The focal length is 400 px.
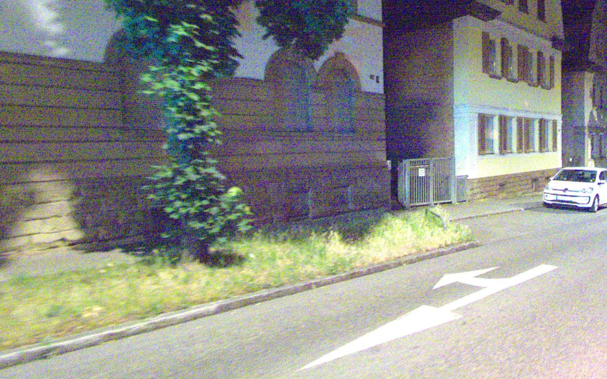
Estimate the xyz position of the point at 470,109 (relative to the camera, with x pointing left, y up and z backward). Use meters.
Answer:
(-6.16, 2.86, -14.40)

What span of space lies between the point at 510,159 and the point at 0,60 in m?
16.9

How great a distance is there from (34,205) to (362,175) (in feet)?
24.1

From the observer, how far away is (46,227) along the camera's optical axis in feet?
21.3

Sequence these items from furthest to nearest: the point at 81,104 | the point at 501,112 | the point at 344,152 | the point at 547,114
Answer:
the point at 547,114 → the point at 501,112 → the point at 344,152 → the point at 81,104

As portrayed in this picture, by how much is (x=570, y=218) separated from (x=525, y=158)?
6.95 m

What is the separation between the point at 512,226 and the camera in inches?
384

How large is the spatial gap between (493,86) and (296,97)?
9.82 metres

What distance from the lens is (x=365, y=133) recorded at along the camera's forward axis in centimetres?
1094

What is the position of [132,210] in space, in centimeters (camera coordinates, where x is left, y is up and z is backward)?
(302, -36, -725)

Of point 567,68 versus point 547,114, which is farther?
point 567,68

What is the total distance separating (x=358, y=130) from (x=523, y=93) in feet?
35.0

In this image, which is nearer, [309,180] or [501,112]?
[309,180]

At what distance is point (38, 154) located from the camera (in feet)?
21.0

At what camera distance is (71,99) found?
21.7 ft

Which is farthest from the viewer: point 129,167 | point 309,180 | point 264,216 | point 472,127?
point 472,127

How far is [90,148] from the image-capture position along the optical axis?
683cm

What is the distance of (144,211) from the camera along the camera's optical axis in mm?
7370

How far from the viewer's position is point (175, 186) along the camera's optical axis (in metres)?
5.04

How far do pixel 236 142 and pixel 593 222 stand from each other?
30.7 feet

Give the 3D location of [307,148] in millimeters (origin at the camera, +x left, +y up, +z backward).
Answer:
(-95, 963, -9736)

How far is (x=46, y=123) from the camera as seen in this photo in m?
6.43

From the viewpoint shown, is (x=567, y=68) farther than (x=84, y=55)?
Yes
